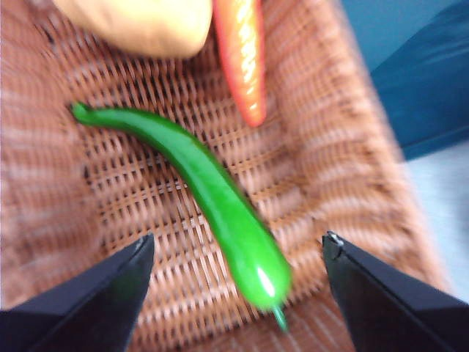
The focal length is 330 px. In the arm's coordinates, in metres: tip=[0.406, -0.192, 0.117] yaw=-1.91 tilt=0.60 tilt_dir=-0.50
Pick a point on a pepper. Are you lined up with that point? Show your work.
Pepper: pixel (212, 195)
Going straight down, the gripper lands at: (229, 247)
Offset right in the image: about -0.009 m
Offset up in the image: about 0.030 m
Image right, in the arm's axes = (cos(yaw), sin(yaw)) = (cos(-1.91), sin(-1.91)) = (-0.333, -0.943)
Image up, in the arm's axes = (-sin(yaw), cos(yaw)) = (0.943, -0.333)
Move = offset right * image right + offset up * image up = -0.009 * (-0.333, -0.943) + 0.030 * (0.943, -0.333) = (0.031, -0.002) m
New position = tip + move = (0.406, -0.192) + (0.031, -0.002) = (0.437, -0.194) m
Length of the move = sqrt(0.031^2 + (-0.002)^2) = 0.031 m
Lined up (within 0.02 m)? 0.031 >= 0.02, so no
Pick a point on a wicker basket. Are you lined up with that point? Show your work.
Wicker basket: pixel (322, 161)
Going straight down, the gripper lands at: (229, 247)
Offset right in the image: about 0.065 m
Offset up in the image: about 0.057 m
Image right, in the arm's axes = (cos(yaw), sin(yaw)) = (cos(-1.91), sin(-1.91)) = (-0.333, -0.943)
Image up, in the arm's axes = (-sin(yaw), cos(yaw)) = (0.943, -0.333)
Move = offset right * image right + offset up * image up = 0.065 * (-0.333, -0.943) + 0.057 * (0.943, -0.333) = (0.032, -0.080) m
New position = tip + move = (0.406, -0.192) + (0.032, -0.080) = (0.438, -0.272) m
Length of the move = sqrt(0.032^2 + (-0.080)^2) = 0.086 m
Lined up (within 0.02 m)? 0.086 >= 0.02, so no
